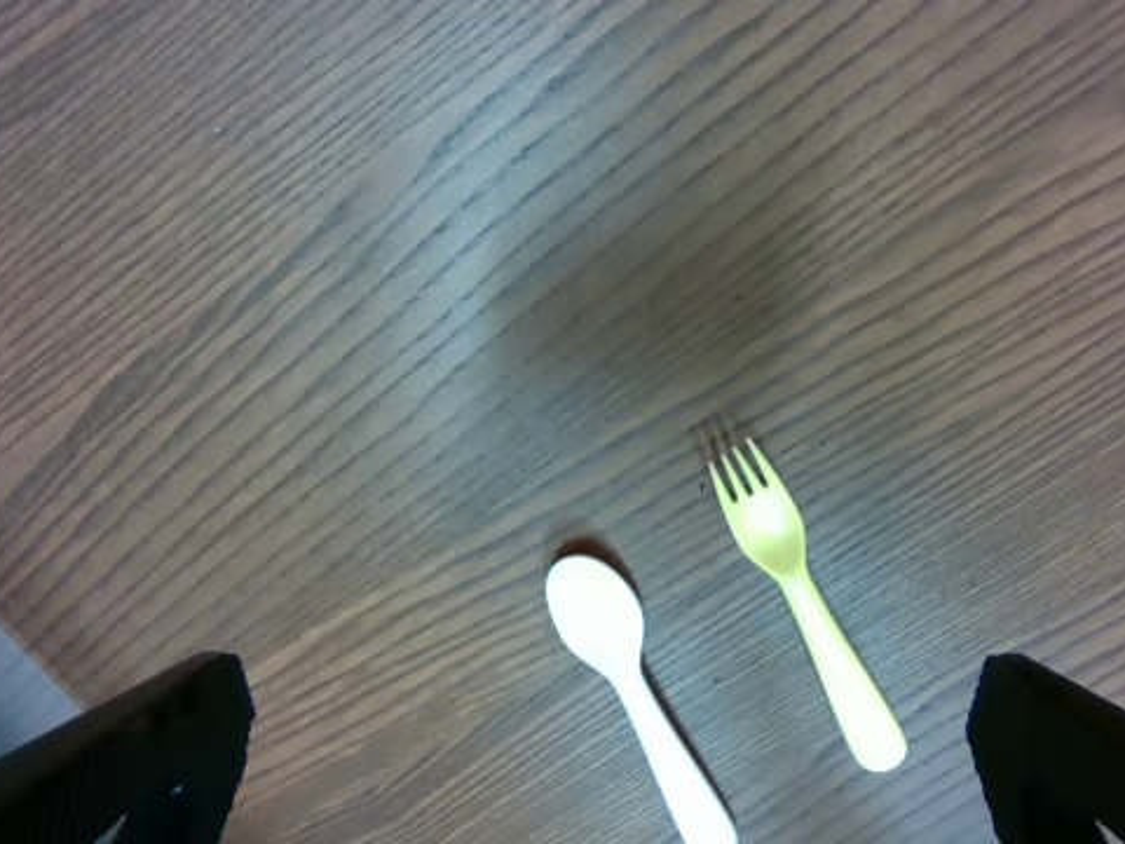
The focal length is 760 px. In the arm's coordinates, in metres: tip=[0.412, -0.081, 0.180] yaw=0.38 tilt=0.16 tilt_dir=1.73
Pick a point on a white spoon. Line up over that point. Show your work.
White spoon: pixel (601, 615)
Where the gripper would land: (583, 376)
Error right in the image ≈ 0.006 m
Error up in the image ≈ -0.093 m
Image right, in the arm's axes = (cos(yaw), sin(yaw)) = (cos(0.38), sin(0.38)) = (0.929, 0.371)
Image up, in the arm's axes = (-sin(yaw), cos(yaw)) = (-0.371, 0.929)
Move = error right · image right + error up · image up = 0.006 · (0.929, 0.371) + (-0.093) · (-0.371, 0.929) = (0.040, -0.084) m
Goal = tip + move = (0.412, -0.081) + (0.040, -0.084) = (0.452, -0.165) m
Distance to move = √(0.040² + (-0.084)²) = 0.093 m
Lined up already (within 0.02 m)? 0.093 ≥ 0.02, so no
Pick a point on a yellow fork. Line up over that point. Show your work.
Yellow fork: pixel (793, 596)
Where the gripper would land: (583, 376)
Error right in the image ≈ 0.080 m
Error up in the image ≈ -0.085 m
Image right, in the arm's axes = (cos(yaw), sin(yaw)) = (cos(0.38), sin(0.38)) = (0.929, 0.371)
Image up, in the arm's axes = (-sin(yaw), cos(yaw)) = (-0.371, 0.929)
Move = error right · image right + error up · image up = 0.080 · (0.929, 0.371) + (-0.085) · (-0.371, 0.929) = (0.106, -0.049) m
Goal = tip + move = (0.412, -0.081) + (0.106, -0.049) = (0.518, -0.130) m
Distance to move = √(0.106² + (-0.049)²) = 0.117 m
Lined up already (within 0.02 m)? 0.117 ≥ 0.02, so no
